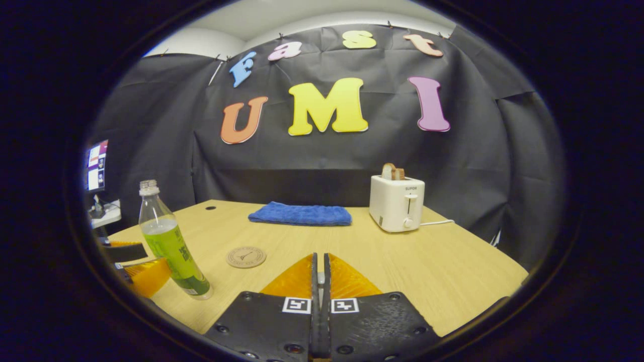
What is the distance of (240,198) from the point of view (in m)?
0.775

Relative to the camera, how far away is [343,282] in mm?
91

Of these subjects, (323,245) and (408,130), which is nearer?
(323,245)

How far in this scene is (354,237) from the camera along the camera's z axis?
16.47 inches

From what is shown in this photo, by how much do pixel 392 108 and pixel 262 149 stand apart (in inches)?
24.51

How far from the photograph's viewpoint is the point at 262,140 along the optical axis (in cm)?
71.0

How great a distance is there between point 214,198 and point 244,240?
0.656 metres

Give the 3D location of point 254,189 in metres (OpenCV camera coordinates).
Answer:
(-0.344, 0.019, 0.744)

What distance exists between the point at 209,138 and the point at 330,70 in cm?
82.9

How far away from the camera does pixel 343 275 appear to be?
102 millimetres

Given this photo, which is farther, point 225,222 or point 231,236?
point 225,222

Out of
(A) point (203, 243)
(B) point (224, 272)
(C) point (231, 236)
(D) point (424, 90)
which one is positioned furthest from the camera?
(D) point (424, 90)

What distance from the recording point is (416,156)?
568 mm

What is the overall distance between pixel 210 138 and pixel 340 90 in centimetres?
81.0

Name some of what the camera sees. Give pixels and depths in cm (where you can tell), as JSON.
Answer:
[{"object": "bottle", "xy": [174, 241]}, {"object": "folded blue cloth", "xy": [300, 213], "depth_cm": 55.9}, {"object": "white toaster", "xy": [396, 201], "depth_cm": 40.1}, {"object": "round coaster", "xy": [246, 257], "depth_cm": 29.1}]

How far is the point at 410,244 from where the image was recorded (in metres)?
0.342

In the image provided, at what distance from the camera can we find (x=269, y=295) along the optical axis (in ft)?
0.219

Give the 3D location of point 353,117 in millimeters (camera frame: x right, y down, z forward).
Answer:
(124, -327, 610)
